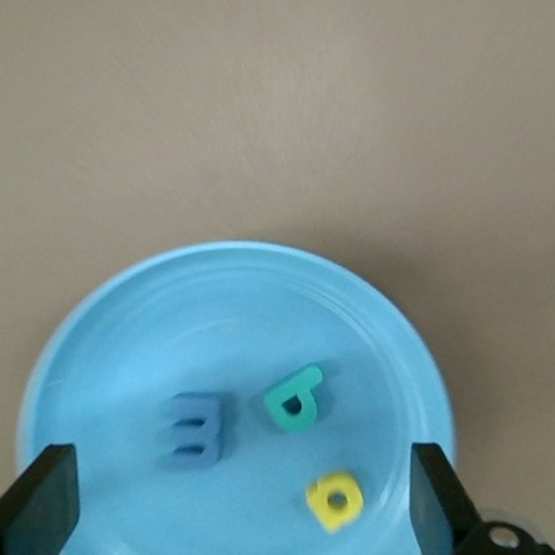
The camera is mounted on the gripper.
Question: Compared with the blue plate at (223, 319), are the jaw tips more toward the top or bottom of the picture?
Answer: The jaw tips are nearer the bottom of the picture than the blue plate at (223, 319).

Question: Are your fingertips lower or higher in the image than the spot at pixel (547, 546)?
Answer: In the image, the fingertips appear higher than the spot at pixel (547, 546).

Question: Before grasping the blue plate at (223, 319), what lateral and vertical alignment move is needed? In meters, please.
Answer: Shift it 0.017 metres to the left and 0.018 metres up.

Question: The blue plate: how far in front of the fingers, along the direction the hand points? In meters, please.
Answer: 0.100 metres from the fingertips.

